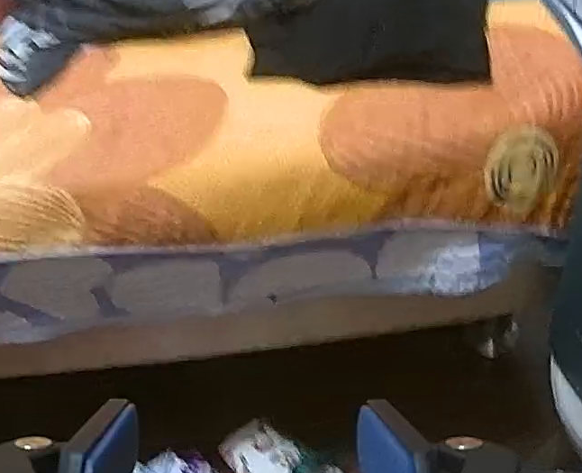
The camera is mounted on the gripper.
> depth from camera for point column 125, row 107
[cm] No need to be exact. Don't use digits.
fifty-nine centimetres
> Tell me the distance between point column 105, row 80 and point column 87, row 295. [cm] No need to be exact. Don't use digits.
twenty-one centimetres
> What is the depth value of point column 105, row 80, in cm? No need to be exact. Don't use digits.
sixty-two centimetres
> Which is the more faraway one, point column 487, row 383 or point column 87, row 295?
point column 487, row 383
